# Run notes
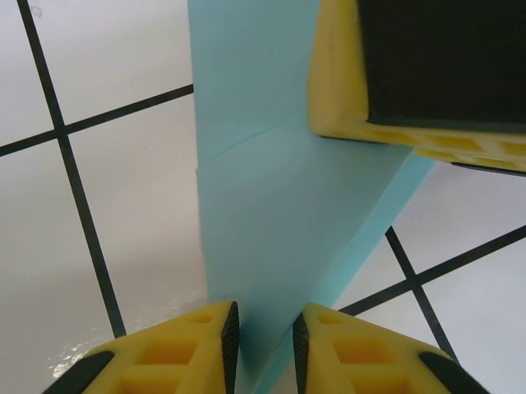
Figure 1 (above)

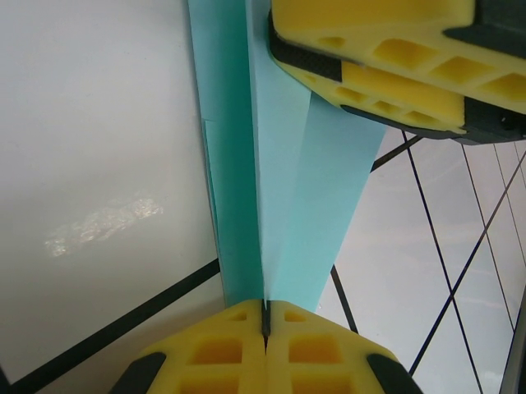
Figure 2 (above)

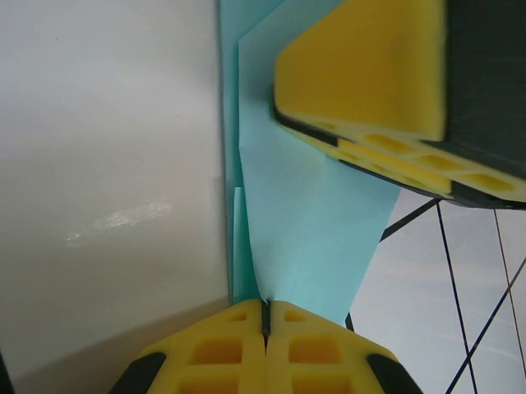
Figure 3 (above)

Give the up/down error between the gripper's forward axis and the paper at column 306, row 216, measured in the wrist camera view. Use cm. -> Up: 1.6 centimetres
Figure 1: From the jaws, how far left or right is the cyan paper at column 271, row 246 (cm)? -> Right: 0.2 centimetres
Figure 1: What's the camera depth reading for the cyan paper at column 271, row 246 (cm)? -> About 10.6 centimetres
